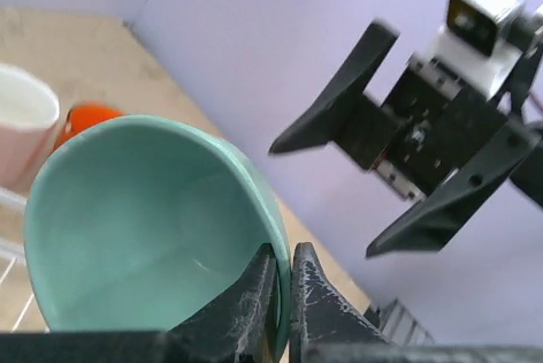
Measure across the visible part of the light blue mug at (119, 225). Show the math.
Physical size ≈ 8.3 cm
Edge pixels: (25, 213), (288, 248)
Size in the image = √((288 - 25)² + (248 - 213)²) = 265 px
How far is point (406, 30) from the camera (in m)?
0.680
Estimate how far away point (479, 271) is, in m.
0.718
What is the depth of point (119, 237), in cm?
16.7
